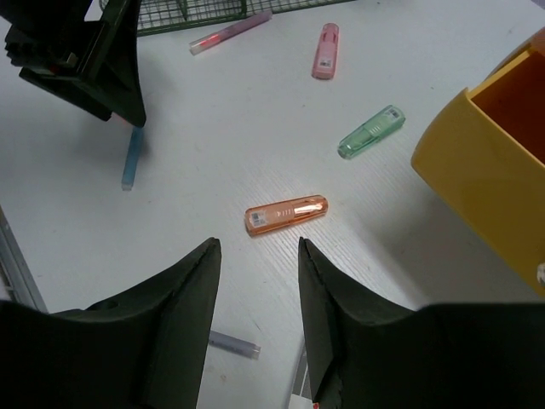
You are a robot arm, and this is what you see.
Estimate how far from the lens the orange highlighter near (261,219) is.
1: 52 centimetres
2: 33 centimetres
2

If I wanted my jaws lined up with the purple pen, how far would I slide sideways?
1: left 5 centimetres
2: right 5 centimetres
1

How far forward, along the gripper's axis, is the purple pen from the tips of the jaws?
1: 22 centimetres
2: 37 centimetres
2

